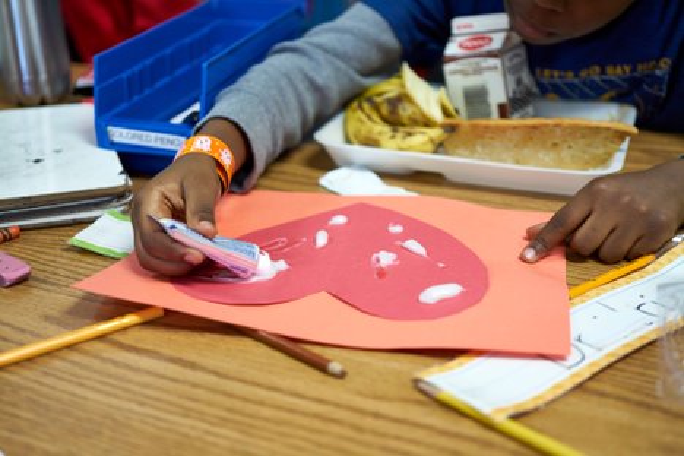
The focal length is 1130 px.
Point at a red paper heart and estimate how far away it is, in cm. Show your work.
Location: (355, 265)
Opposite edges: (174, 282), (484, 265)
Size in the image = √((484 - 174)² + (282 - 265)²) = 310 px
Real size ≈ 20.8 cm
Depth = focal length × real size / size in the image = 1130 × 20.8 / 310 = 75.8 cm
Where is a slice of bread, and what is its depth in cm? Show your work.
Location: (538, 141)
Opposite edges: (445, 141), (635, 135)
Size in the image = √((635 - 445)² + (141 - 135)²) = 190 px
Real size ≈ 15.0 cm
Depth = focal length × real size / size in the image = 1130 × 15.0 / 190 = 89.2 cm
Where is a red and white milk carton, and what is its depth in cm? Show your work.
Location: (487, 69)
Opposite edges: (468, 16), (506, 117)
Size in the image = √((506 - 468)² + (117 - 16)²) = 108 px
Real size ≈ 9.1 cm
Depth = focal length × real size / size in the image = 1130 × 9.1 / 108 = 95.2 cm
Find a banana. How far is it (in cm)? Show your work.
Location: (399, 114)
Opposite edges: (345, 117), (456, 113)
Size in the image = √((456 - 345)² + (117 - 113)²) = 111 px
Real size ≈ 9.3 cm
Depth = focal length × real size / size in the image = 1130 × 9.3 / 111 = 94.7 cm
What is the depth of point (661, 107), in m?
0.997
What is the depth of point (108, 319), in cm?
72.1
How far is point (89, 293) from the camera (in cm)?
74.6
